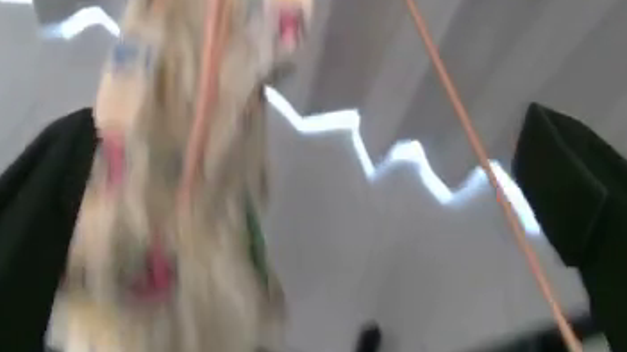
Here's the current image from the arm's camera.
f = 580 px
Query: Tell me if the spot at (374, 279) is beyond 73 cm from the camera. Answer yes or no.
Result: Yes
Query: Tell me if the spot at (368, 88) is beyond 50 cm from the camera. Answer yes or no.
Result: Yes
Query: Tell me if the spot at (356, 259) is beyond 90 cm from the camera. Answer yes or no.
Result: Yes
Query: Tell me if the spot at (624, 47) is beyond 110 cm from the camera. Answer yes or no.
Result: No
Query: Tell me if the spot at (383, 226) is beyond 200 cm from the camera. Answer yes or no.
Result: No
Query: Tell me if the spot at (361, 252) is beyond 70 cm from the camera. Answer yes or no.
Result: Yes
